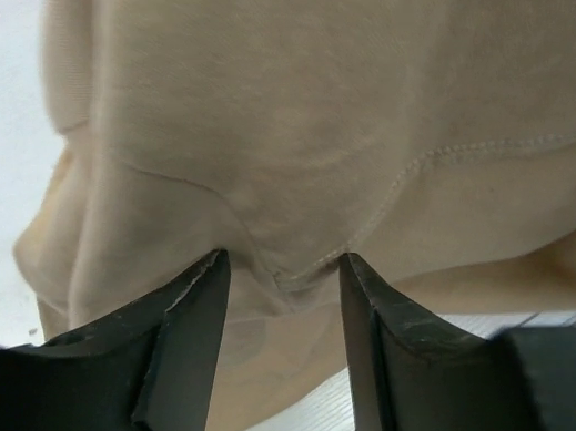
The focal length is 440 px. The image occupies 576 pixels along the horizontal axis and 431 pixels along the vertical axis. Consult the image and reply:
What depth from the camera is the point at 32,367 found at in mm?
46

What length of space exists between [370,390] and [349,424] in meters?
0.318

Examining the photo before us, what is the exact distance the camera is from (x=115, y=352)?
66mm

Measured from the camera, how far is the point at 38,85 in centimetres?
43.7

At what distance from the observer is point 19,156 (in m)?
0.417

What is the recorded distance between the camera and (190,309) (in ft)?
0.337

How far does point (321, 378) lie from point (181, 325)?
12.01 inches

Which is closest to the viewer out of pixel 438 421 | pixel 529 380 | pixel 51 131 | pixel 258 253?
pixel 529 380

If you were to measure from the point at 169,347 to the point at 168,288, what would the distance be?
2.3 centimetres

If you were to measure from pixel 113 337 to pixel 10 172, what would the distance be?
1.347ft

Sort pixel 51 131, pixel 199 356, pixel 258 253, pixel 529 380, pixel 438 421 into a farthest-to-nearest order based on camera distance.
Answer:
pixel 51 131 > pixel 258 253 > pixel 199 356 > pixel 438 421 > pixel 529 380

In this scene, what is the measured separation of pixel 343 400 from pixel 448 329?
325 millimetres

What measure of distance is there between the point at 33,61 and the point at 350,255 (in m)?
0.446

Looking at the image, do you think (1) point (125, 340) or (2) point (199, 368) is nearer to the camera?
(1) point (125, 340)

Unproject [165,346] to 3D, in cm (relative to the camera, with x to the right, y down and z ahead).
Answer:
(-2.4, 2.6, 8.6)

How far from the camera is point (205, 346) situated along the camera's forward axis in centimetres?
12.0

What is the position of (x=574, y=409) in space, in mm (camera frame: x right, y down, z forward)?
(21, 14, 31)

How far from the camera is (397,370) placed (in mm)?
65

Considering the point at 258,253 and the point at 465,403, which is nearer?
the point at 465,403

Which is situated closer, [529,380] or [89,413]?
[529,380]

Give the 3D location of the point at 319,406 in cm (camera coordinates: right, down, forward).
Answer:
(2.7, 16.4, 37.3)

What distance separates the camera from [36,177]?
16.23 inches

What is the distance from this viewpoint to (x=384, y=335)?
0.080m
